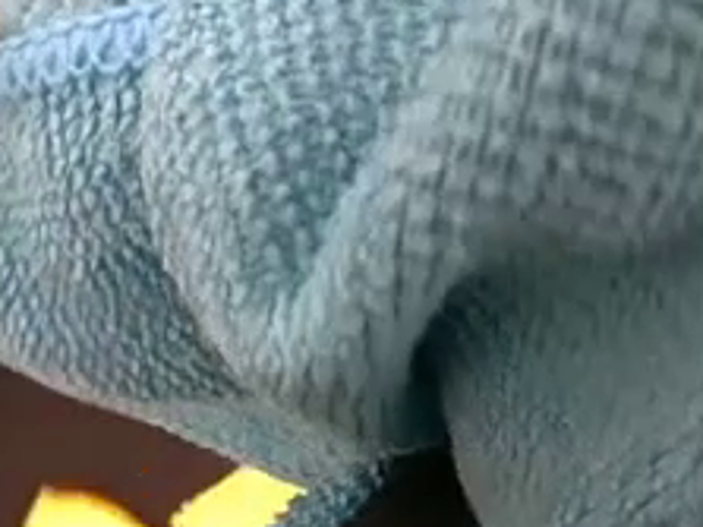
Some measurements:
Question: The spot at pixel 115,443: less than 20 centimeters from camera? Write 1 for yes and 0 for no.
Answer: 0

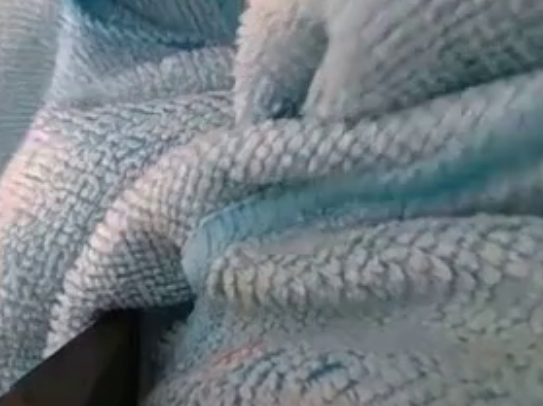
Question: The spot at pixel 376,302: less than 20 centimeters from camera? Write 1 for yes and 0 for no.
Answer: 1

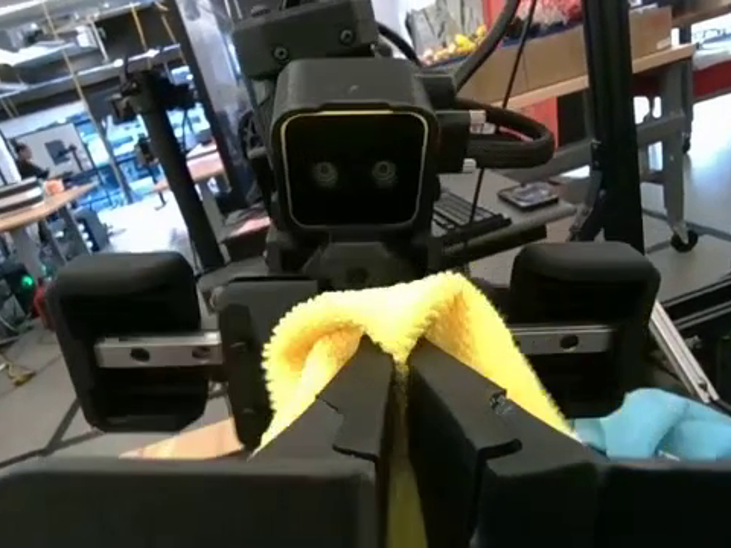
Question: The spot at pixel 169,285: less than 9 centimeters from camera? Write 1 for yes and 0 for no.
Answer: 0

